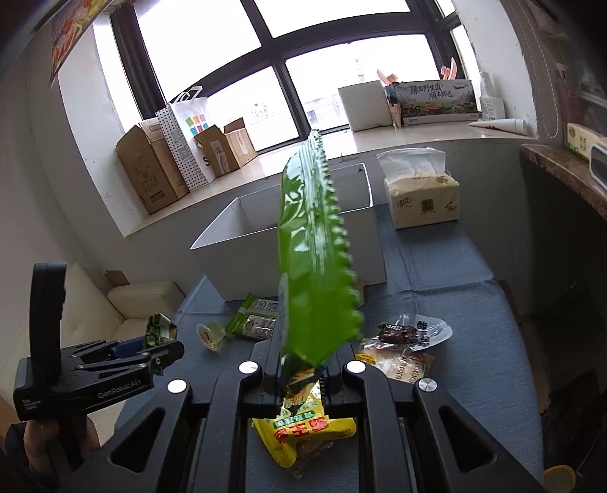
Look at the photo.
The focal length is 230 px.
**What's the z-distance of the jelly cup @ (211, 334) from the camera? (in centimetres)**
About 31.0 cm

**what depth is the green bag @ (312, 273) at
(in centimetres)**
About 6.6 cm

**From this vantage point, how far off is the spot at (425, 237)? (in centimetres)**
About 35.9 cm

